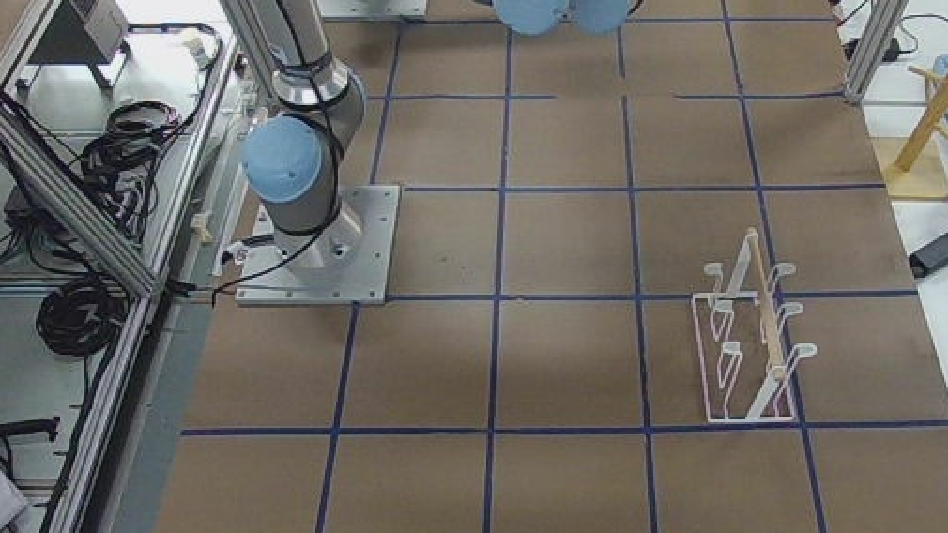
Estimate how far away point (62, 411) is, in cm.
178.9
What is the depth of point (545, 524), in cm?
99.1
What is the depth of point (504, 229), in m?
1.25
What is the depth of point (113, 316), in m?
1.89
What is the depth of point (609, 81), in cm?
144.3
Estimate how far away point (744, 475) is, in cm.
102.3
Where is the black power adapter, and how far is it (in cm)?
(941, 250), 129.1 cm
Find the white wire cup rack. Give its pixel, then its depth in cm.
(748, 359), 111.2 cm
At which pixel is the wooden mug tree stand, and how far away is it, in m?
(915, 166), 1.400 m
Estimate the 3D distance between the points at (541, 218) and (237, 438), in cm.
62.3
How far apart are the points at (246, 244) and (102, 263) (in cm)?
98.2
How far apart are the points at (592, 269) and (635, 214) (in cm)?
14.4
